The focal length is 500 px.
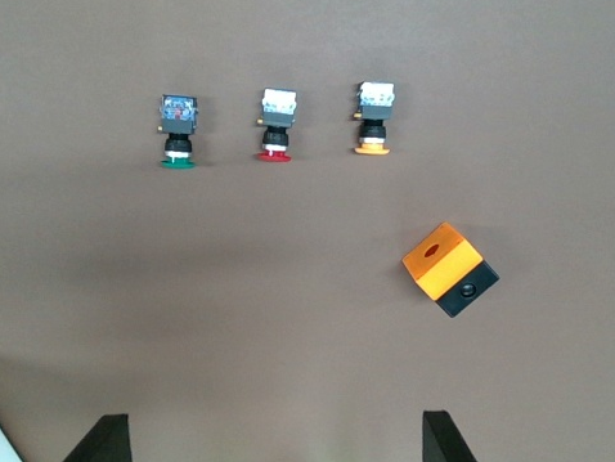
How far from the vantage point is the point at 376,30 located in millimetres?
544

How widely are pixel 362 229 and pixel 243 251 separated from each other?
14.7 centimetres

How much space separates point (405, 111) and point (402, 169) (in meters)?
0.066

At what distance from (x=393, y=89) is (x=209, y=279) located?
12.41 inches

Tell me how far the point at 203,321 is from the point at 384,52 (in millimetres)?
389

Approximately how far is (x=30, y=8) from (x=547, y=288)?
2.257ft

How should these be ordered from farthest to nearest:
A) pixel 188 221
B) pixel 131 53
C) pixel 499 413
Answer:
pixel 499 413 > pixel 188 221 > pixel 131 53

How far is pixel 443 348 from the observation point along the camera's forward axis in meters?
0.660

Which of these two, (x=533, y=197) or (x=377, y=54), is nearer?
(x=377, y=54)

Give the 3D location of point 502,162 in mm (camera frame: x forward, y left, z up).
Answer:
(591, -232, 81)

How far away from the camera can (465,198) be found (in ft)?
1.975

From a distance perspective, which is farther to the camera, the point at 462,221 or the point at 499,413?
the point at 499,413

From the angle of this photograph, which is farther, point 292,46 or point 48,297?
point 48,297

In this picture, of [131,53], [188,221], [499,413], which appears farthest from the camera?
[499,413]

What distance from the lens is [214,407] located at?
0.671 meters

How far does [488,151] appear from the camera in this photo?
58.7 centimetres

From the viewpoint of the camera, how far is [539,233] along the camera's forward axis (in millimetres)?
618

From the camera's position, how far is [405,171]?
1.935 feet

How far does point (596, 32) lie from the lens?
552mm

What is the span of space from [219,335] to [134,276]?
0.427 ft

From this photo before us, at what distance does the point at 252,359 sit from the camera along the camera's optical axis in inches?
25.69

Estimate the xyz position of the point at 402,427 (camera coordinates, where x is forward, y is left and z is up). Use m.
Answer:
(0.694, -0.133, -0.277)

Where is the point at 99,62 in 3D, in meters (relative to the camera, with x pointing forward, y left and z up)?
(0.543, 0.226, 0.184)
